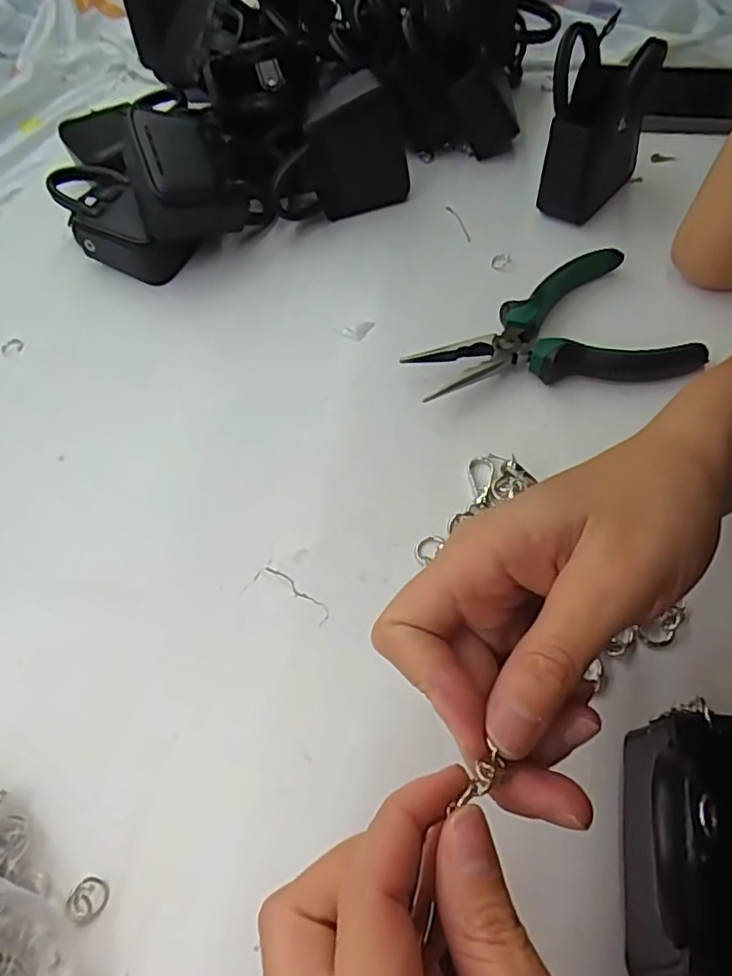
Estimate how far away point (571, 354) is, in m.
0.332
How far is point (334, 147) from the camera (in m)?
0.401
